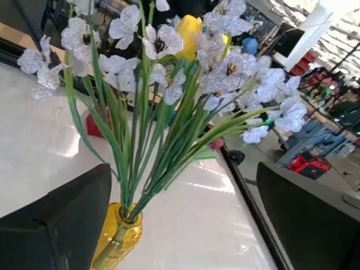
### Please find the distance between the yellow vase near <115, 229> and the gripper's fingertips. Roughly is fine.
About 20 cm from the yellow vase near <115, 229>.

